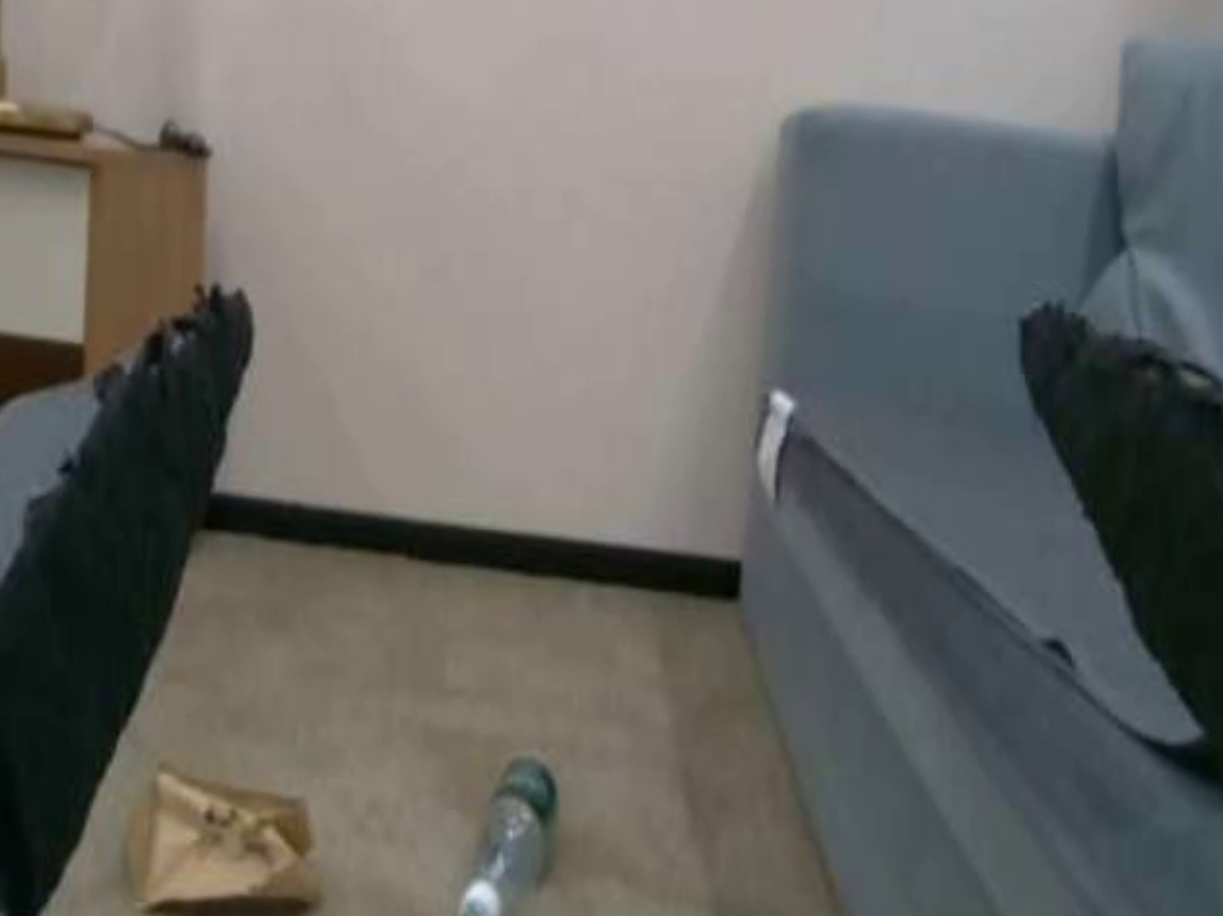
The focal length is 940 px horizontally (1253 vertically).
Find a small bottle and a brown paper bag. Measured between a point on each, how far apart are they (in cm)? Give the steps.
Small bottle: pixel (507, 821), depth: about 83.0 cm
Brown paper bag: pixel (216, 843), depth: about 75.6 cm
Offset across the image: about 23.1 cm
Depth offset = 83.0 - 75.6 = 7.4 cm
Total distance = sqrt(offset across the image^2 + depth offset^2) = sqrt(23.1^2 + 7.4^2) = 24.3 cm
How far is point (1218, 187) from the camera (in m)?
1.067
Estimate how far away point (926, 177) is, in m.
1.260
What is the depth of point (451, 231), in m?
1.417
